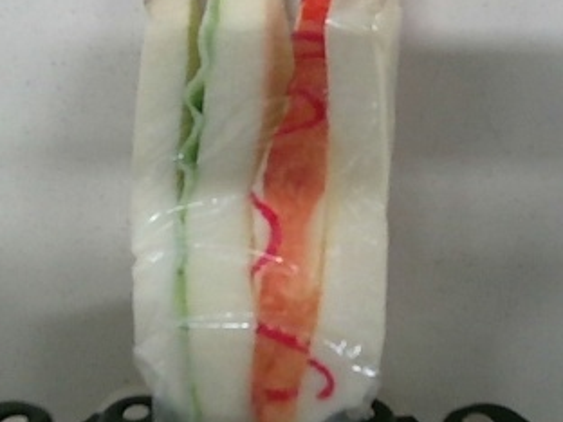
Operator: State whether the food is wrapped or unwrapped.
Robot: Wrapped in clear plastic
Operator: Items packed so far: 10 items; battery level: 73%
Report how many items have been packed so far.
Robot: 10 items have been packed so far.
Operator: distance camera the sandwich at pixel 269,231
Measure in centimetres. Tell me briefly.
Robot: Approximately 11.5cm.
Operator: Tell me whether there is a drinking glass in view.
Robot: No, there is no drinking glass in view.
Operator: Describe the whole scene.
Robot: A sandwich made with white bread sits in clear plastic wrap against a plain pale grey surface. One filling is thin and green, and the other is orange-red with bright pinkish-red strands. Dark rounded parts, probably the gripper's, show along the bottom edge.
